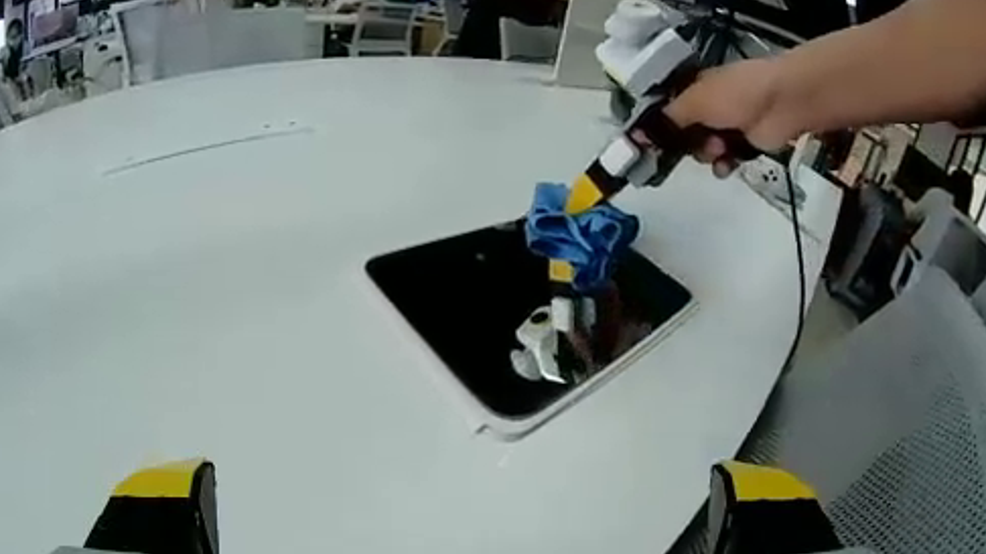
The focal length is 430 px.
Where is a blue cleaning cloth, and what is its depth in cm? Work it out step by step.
Location: (591, 240)
Opposite edges: (528, 214), (617, 259)
Span in the image = √((617 − 528)² + (259 − 214)²) = 100 px
Real span ≈ 8.8 cm
Depth = focal length × real span ÷ span in the image = 430 × 8.8 ÷ 100 = 37.8 cm
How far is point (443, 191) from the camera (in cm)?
43.9
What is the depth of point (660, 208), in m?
0.506
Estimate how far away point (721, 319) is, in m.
0.334
